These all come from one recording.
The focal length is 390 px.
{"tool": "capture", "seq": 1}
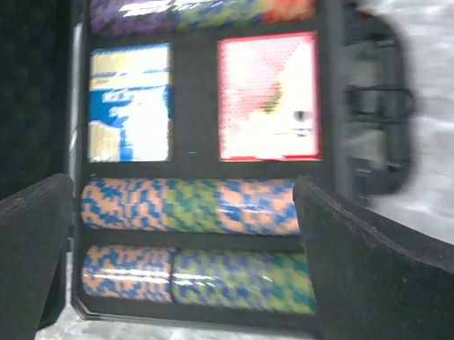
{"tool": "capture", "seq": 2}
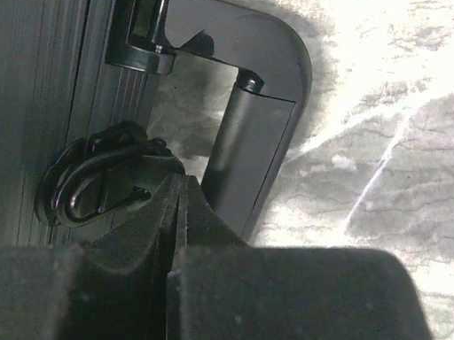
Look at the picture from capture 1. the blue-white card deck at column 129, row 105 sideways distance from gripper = left 0.05 m
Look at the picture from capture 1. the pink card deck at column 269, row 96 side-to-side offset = right 0.06 m
